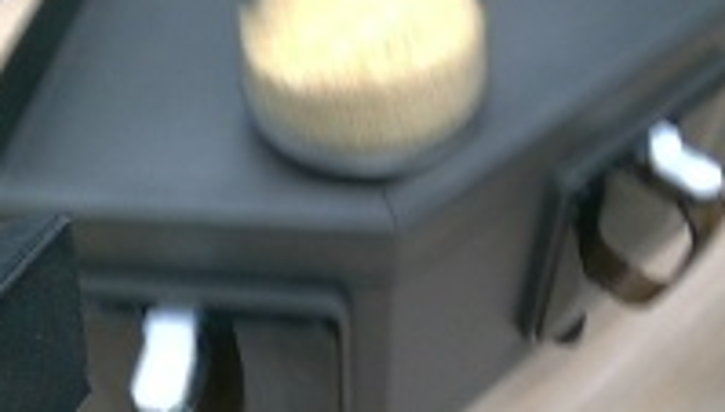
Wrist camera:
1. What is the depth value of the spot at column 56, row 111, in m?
About 0.257m.
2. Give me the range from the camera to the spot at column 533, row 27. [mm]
About 270mm.
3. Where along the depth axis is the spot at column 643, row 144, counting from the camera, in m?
About 0.210m.
